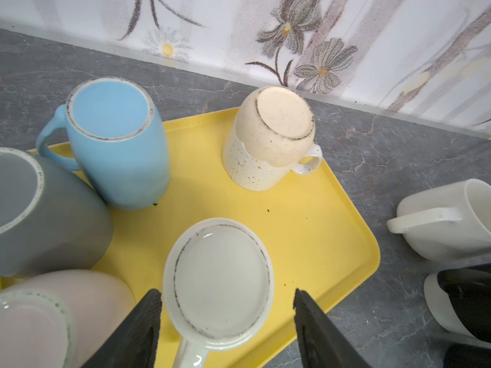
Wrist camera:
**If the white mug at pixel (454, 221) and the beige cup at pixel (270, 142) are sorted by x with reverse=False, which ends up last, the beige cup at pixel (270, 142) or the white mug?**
The white mug

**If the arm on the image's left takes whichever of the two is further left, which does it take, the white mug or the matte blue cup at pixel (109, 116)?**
The matte blue cup

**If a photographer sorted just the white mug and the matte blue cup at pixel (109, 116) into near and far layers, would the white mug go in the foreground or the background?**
The background

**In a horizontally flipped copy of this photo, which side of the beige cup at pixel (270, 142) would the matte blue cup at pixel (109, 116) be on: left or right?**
Right

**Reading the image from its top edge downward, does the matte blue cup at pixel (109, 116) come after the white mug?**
No

